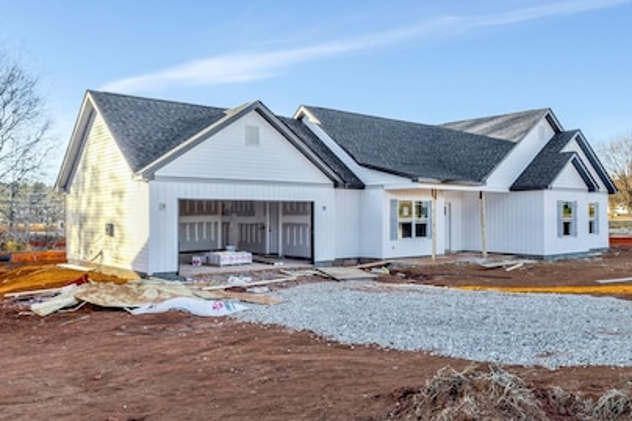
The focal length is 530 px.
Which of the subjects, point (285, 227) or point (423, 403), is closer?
point (423, 403)

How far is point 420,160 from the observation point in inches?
850

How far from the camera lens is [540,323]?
870cm

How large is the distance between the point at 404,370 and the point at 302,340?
2324 mm

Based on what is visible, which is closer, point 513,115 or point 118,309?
point 118,309

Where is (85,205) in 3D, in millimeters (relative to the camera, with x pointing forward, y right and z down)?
(17930, -7690, -162)

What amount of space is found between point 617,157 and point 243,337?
193ft

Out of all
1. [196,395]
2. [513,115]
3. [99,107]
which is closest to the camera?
[196,395]

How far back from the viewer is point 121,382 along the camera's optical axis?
625 cm

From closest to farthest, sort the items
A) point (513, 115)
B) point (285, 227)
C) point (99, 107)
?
point (99, 107) → point (285, 227) → point (513, 115)

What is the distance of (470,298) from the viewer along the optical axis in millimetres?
11523

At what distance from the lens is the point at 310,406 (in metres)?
5.07

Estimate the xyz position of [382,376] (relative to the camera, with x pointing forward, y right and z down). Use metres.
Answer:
(5.94, 0.75, 1.86)

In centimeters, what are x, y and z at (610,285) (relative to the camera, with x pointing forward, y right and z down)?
(1396, 790, 201)

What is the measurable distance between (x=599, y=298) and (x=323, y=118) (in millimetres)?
12899

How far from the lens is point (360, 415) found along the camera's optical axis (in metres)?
4.64

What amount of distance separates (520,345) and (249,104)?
11.7 metres

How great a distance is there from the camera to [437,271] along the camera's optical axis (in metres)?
17.1

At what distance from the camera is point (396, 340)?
786 cm

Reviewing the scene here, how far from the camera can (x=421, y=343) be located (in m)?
7.58

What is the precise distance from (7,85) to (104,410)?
2552cm

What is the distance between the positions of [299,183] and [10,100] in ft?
55.4

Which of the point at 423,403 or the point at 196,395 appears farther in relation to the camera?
the point at 196,395
